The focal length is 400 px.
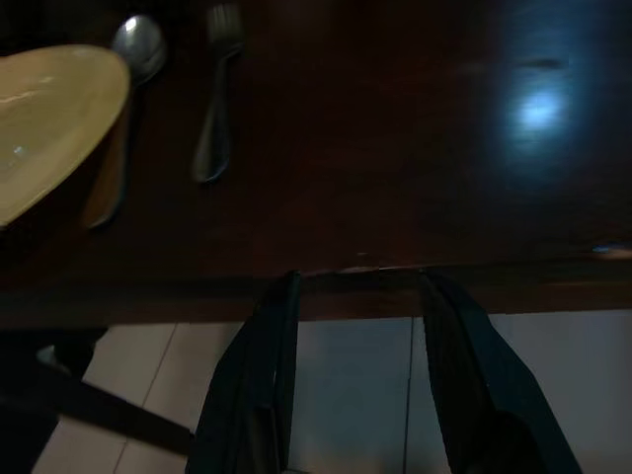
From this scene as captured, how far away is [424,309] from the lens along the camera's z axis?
0.332 feet

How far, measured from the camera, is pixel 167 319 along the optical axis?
172 mm

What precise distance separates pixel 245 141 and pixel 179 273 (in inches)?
2.99

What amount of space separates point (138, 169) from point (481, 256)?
173 millimetres

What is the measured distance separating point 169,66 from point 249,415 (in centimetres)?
25.5

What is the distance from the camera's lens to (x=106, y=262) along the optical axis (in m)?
0.183

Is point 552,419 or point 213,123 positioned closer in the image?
point 552,419

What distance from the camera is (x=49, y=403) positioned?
414 millimetres

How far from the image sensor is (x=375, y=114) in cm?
19.3

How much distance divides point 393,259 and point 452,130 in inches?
2.78

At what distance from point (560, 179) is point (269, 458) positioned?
144 mm

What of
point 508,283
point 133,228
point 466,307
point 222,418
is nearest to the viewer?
point 222,418

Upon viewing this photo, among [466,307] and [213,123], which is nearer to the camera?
[466,307]

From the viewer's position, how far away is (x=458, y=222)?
0.149 metres

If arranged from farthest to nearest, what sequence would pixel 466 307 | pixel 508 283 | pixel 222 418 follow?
pixel 508 283 > pixel 466 307 > pixel 222 418

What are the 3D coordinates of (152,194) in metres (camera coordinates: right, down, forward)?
(-0.082, -0.019, 0.198)

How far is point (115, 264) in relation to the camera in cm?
18.1

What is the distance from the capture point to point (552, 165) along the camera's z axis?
15.6cm

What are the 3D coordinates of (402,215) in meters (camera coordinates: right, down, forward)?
(0.034, -0.006, 0.157)

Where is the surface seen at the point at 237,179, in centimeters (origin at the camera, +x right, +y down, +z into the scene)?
(-3.8, -2.5, 19.1)

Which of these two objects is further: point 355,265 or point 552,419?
point 355,265

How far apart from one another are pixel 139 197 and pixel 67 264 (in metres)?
0.045

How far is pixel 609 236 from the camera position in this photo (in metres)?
0.136
